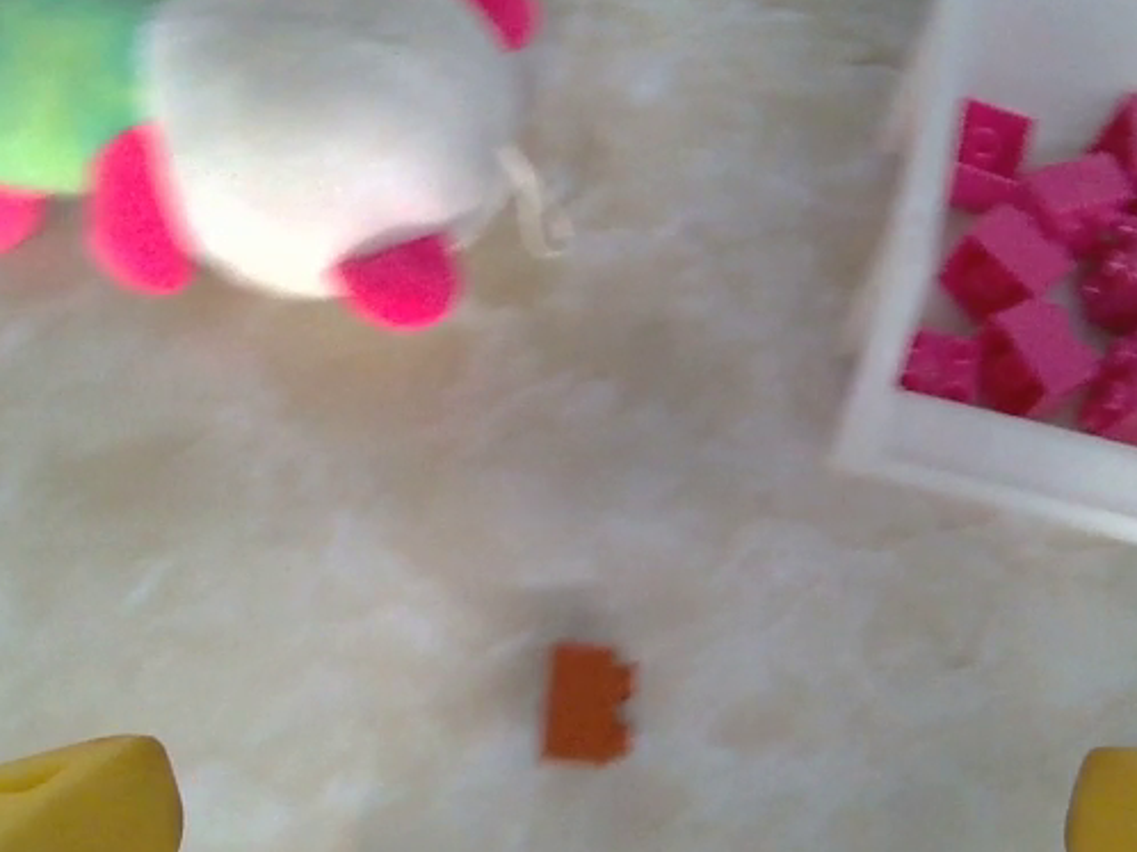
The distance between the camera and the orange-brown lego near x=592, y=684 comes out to 24.4 cm.
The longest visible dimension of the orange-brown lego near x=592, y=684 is 3.1 cm.
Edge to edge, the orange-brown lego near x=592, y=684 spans 1.9 cm.
